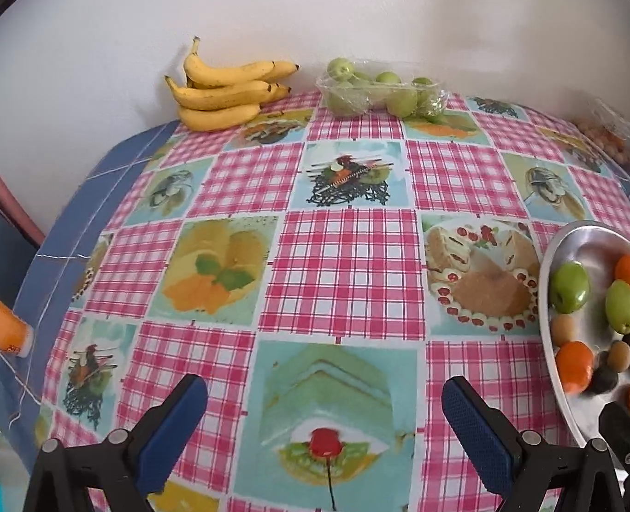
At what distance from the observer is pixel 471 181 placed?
0.264 meters

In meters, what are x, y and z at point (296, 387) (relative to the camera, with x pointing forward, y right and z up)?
(0.174, -0.013, -0.087)

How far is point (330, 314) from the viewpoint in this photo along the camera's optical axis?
0.202 metres

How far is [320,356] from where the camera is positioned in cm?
18.4

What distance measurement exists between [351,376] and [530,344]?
139 millimetres

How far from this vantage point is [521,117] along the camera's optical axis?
349 mm

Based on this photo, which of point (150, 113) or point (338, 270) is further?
point (150, 113)

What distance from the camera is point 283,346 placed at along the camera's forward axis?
19.3cm

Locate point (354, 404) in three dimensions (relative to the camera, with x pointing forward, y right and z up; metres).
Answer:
(0.160, 0.025, -0.094)

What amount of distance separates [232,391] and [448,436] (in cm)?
15.0

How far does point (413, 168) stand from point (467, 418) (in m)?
0.266

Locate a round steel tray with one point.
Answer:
[566, 241]

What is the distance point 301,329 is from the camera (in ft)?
0.651

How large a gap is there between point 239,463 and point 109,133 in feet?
2.621

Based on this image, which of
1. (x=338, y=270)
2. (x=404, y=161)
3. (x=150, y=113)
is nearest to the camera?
(x=338, y=270)

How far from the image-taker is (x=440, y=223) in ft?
0.773

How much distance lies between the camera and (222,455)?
0.489 ft
